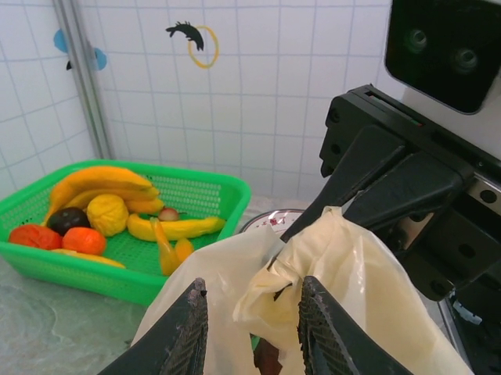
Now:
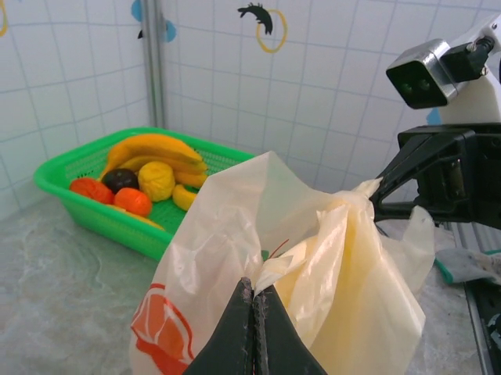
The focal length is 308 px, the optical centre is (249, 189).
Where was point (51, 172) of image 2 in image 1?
out of view
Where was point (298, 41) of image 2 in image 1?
[231, 53]
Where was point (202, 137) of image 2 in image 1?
[152, 161]
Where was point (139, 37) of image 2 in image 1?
[68, 68]
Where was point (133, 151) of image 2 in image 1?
[77, 187]
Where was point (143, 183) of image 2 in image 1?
[93, 219]
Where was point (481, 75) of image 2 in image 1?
moved
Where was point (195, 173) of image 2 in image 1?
[148, 200]
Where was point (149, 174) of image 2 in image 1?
[98, 209]
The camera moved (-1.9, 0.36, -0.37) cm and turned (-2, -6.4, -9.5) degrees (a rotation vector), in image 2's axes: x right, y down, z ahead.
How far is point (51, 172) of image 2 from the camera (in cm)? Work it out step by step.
Same point in image 1: out of view, so can't triangulate
Depth by eye: about 48.1 cm
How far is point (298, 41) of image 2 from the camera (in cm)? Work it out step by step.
Same point in image 1: (231, 53)
Lens distortion: small
Without the rotation = (231, 53) rotated by (2, 6.4, 9.5) degrees = (289, 41)
Shift in x = 289 - 298 = -9 px, too small to triangulate
Depth by eye: about 61.8 cm
